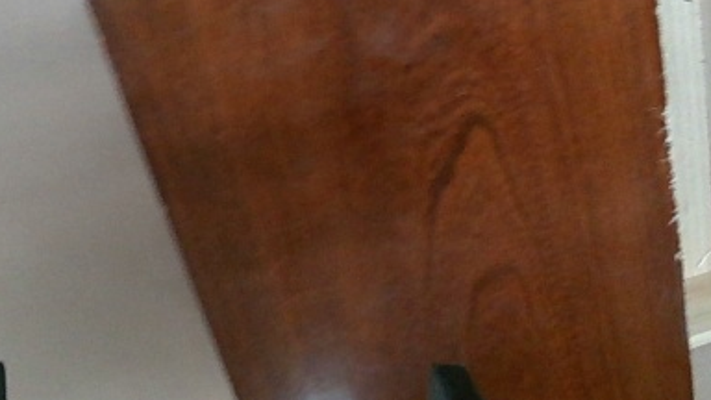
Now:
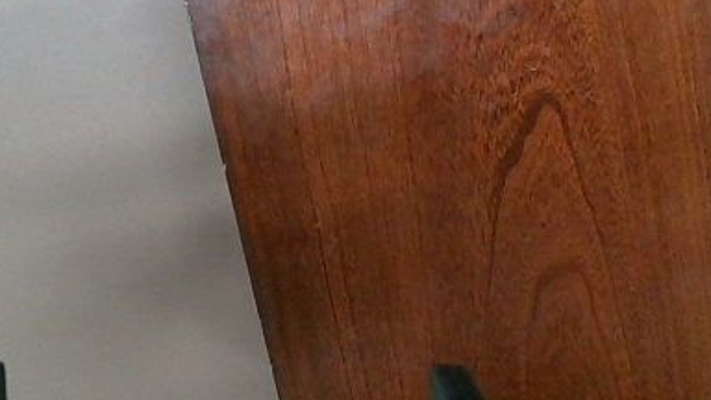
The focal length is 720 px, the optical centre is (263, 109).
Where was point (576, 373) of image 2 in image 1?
[514, 360]
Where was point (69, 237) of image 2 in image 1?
[43, 228]
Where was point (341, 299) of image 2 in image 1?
[287, 316]
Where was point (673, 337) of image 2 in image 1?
[605, 322]
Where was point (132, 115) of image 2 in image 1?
[91, 110]
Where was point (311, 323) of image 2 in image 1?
[261, 338]
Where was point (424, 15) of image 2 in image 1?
[350, 52]
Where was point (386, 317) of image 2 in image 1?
[330, 328]
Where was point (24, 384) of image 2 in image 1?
[18, 360]
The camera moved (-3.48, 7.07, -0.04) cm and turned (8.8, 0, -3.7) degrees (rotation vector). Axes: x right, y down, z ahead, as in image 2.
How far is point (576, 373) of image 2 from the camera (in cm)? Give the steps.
Same point in image 1: (514, 360)
Lens distortion: small
Corrected for the turn = (514, 360) rotated by (-8.8, 0, 3.7) degrees = (510, 509)
Shift in y = 509 - 373 = 136 px
Pixels from centre = 509 - 109 = 400 px
Depth = (focal length · move down - pixels from centre · move ahead) / shift = (720 · 7.07 - 400 · (-0.04)) / 136 = (5090.4 - (-16)) / 136 = 5106.4 / 136 = 37.5 cm
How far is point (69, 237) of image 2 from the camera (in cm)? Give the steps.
Same point in image 1: (43, 228)
Lens distortion: small
Corrected for the turn = (43, 228) rotated by (-8.8, 0, 3.7) degrees = (24, 330)
Shift in y = 330 - 237 = 93 px
Pixels from centre = 330 - 109 = 221 px
Depth = (focal length · move down - pixels from centre · move ahead) / shift = (720 · 7.07 - 221 · (-0.04)) / 93 = (5090.4 - (-8.84)) / 93 = 5099.24 / 93 = 54.8 cm
